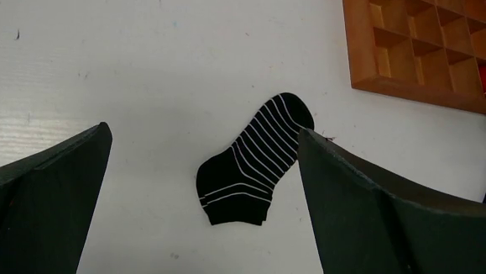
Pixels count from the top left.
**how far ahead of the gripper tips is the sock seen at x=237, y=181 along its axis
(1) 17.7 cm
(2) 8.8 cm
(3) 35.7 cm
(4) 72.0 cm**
2

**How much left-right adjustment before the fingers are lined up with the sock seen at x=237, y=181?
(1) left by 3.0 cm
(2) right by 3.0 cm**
2

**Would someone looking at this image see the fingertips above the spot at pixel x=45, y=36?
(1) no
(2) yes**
1

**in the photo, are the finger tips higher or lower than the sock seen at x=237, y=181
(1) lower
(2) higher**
2

